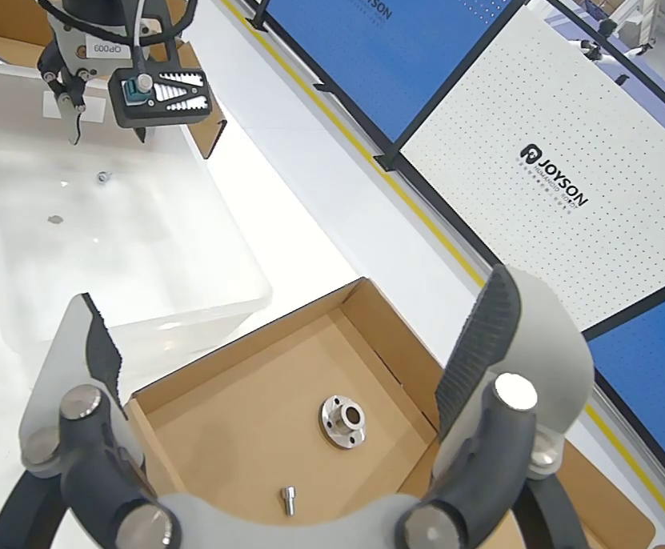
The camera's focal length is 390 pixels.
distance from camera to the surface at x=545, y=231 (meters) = 1.282
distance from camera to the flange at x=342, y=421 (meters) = 0.385
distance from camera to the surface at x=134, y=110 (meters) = 0.248
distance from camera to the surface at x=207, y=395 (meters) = 0.339
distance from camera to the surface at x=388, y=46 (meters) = 1.297
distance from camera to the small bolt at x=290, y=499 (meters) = 0.326
